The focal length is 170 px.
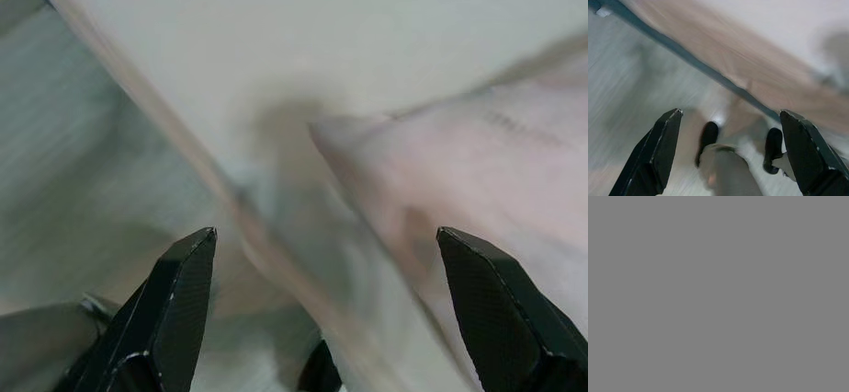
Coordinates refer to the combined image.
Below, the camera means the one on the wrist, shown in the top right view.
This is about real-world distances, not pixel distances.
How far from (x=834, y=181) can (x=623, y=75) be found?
29.53 inches

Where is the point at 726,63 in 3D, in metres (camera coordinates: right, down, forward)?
(0.015, -0.069, 0.338)

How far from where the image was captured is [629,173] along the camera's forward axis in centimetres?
6.3

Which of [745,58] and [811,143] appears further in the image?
[745,58]

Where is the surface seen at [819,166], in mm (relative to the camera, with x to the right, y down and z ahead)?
(41, 29, 69)

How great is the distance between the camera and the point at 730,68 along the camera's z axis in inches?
13.63

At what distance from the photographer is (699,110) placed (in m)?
0.686

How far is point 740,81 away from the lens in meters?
0.374

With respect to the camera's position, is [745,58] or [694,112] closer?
[745,58]

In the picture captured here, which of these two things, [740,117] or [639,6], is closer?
[639,6]

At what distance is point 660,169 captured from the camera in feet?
0.244

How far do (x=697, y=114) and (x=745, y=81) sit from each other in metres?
0.374

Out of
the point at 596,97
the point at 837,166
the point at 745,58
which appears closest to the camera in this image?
the point at 837,166

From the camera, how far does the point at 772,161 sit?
653mm

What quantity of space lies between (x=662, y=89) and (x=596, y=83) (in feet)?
0.845

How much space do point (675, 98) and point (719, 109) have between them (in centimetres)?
18.8

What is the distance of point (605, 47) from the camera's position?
26.20 inches

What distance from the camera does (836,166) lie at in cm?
6.5

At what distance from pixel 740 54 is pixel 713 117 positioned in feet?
1.435

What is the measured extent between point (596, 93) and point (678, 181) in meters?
0.472

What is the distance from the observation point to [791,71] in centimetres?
24.1

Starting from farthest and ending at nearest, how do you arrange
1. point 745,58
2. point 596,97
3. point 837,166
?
1. point 596,97
2. point 745,58
3. point 837,166

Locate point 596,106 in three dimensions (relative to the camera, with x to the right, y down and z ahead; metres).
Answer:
(-0.481, 0.034, 0.649)
